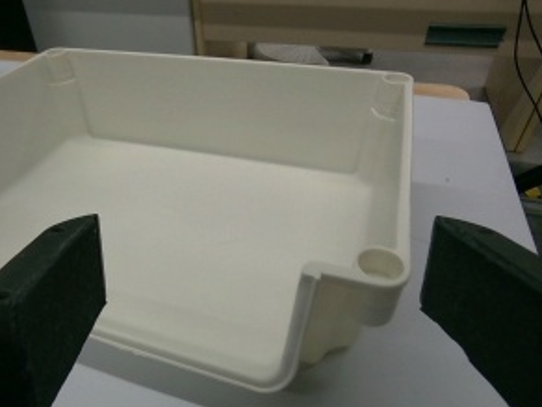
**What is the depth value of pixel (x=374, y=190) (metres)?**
0.297 metres.

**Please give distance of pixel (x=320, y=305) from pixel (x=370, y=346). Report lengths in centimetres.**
7.7 centimetres.

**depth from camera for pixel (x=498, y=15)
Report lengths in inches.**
50.0 inches.

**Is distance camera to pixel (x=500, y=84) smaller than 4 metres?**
Yes.

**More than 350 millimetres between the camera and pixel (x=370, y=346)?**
No.

